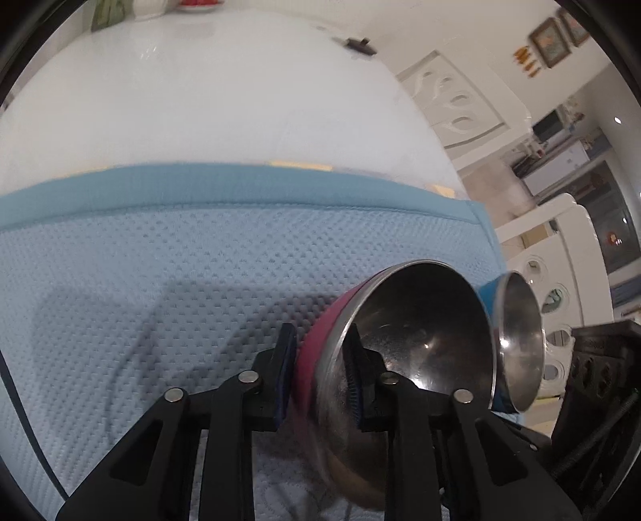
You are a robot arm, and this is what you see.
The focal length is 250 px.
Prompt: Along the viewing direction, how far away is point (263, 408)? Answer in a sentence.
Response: The camera is 68 mm from point (263, 408).

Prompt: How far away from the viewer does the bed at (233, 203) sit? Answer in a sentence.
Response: I can't spot any bed.

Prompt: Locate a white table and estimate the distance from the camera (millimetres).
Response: (200, 100), 178 mm

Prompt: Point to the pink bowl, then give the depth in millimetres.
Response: (400, 360), 152 mm

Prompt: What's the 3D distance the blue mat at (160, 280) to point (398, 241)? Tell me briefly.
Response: ~177 mm

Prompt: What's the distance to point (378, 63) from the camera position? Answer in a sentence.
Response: It's 409 mm away.

